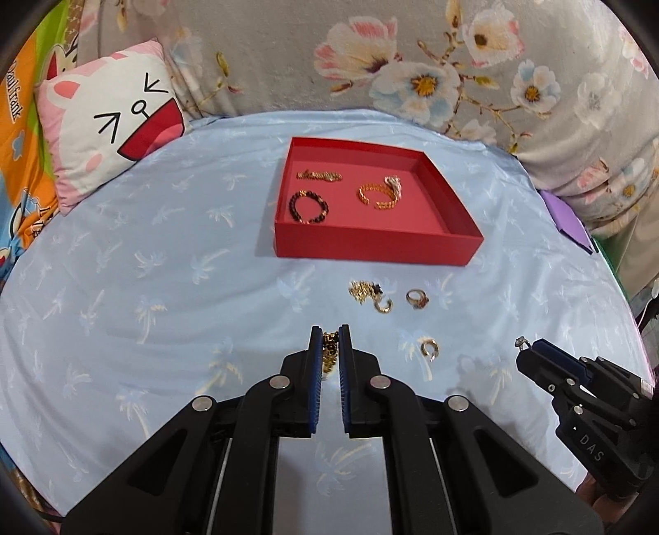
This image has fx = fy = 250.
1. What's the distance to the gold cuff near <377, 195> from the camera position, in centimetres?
37.7
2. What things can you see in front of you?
I can see a red box, several bracelets, rings and other gold-coloured jewellery, a face-print cushion, a light blue sheet, floral fabric, a purple flat object, colourful cartoon-print fabric and black gripper parts.
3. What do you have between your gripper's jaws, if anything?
There's a small gold-coloured piece, apparently jewellery, between the tips of my jaws.
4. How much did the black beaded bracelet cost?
I can't tell what the bracelet cost from a photo.
